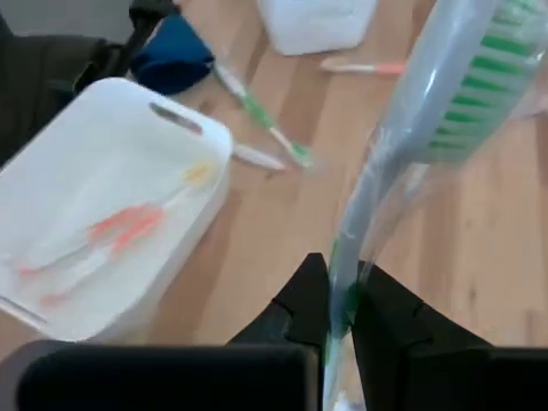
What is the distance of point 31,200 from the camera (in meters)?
0.321

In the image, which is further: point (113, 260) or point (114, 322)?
point (113, 260)

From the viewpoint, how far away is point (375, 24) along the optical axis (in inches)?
19.91

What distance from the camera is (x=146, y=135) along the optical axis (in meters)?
0.374

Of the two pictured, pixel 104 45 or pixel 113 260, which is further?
pixel 104 45

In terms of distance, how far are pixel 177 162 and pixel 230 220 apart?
80 millimetres

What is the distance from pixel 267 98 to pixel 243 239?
6.95 inches

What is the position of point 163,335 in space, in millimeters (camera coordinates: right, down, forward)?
(-92, 109, 319)

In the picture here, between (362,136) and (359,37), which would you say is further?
(359,37)

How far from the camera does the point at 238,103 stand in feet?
1.413

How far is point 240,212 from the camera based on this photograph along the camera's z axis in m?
0.371

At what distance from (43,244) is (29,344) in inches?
3.19

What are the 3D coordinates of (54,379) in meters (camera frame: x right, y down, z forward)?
(-0.021, 0.017, 0.037)

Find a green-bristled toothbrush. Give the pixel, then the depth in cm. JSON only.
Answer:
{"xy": [453, 101], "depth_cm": 7.3}

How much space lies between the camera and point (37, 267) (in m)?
0.322

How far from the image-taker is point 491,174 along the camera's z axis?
406 millimetres

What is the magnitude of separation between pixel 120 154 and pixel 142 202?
5.7cm

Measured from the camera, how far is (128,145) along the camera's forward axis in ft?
1.243
